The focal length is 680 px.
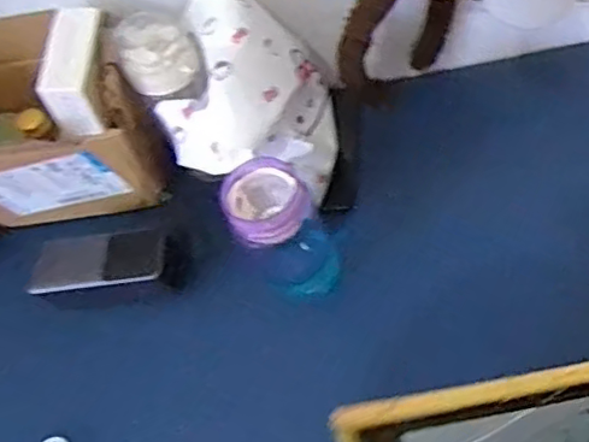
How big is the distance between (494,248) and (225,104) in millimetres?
374

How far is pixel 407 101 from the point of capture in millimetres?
794

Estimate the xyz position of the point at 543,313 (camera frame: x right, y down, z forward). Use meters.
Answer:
(0.314, 0.117, 0.817)

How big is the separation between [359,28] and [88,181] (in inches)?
13.02

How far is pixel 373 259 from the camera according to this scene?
801 mm

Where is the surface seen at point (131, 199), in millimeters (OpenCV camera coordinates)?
(-171, -26, 810)

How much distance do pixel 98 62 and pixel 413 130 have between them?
0.343 meters

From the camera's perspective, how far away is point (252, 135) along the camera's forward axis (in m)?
0.636

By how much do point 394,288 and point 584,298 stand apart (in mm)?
250

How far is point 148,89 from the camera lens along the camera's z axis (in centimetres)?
67.2

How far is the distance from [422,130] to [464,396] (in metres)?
0.498

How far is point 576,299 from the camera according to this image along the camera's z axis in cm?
81.9

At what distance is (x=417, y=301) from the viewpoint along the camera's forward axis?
31.71 inches

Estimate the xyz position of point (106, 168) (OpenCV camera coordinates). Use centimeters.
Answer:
(-18.5, -5.6, 75.7)

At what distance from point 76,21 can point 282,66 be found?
0.194 metres

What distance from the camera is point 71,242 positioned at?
77.7 centimetres

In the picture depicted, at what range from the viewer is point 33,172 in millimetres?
752

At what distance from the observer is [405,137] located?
31.39 inches
